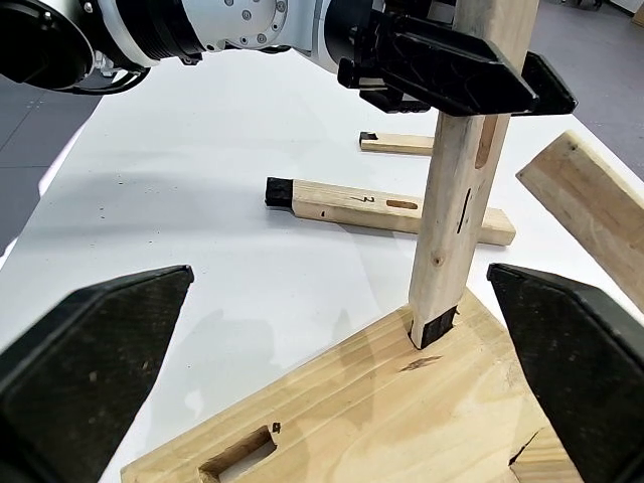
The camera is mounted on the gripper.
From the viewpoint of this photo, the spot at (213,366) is 0.21 m away.
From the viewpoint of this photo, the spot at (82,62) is 0.20 m away.
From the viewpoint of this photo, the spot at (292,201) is 0.29 m away.
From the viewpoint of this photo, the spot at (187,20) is 0.20 m away.
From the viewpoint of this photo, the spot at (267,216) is 0.30 m away.
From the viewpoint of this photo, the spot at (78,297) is 0.06 m away.
